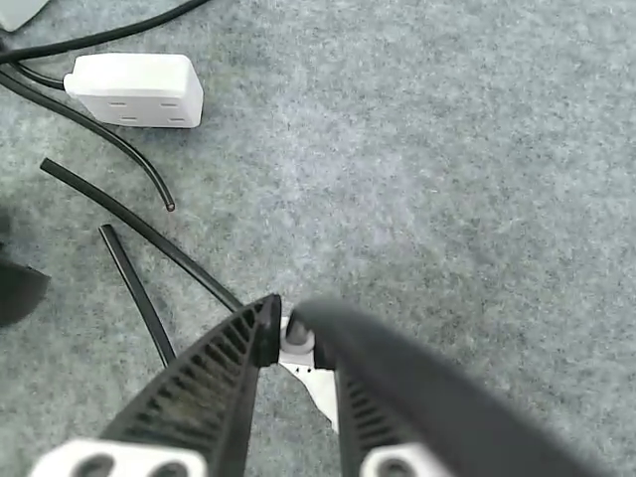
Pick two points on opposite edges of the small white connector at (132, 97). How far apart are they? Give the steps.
Real size ≈ 3.3 cm
Endpoints: (132, 125), (134, 54)
Size in pixels = √((134 − 132)² + (125 − 54)²) = 71 px
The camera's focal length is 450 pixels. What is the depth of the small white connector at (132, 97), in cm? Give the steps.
Distance from the camera = focal length × real size ÷ size in pixels = 450 × 3.3 ÷ 71 = 20.9 cm
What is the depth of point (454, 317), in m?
0.200
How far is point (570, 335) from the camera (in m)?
0.200
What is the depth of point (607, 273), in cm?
21.1
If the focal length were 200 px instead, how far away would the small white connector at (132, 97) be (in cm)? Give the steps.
Distance from the camera = focal length × real size ÷ size in pixels = 200 × 3.3 ÷ 71 = 9.3 cm
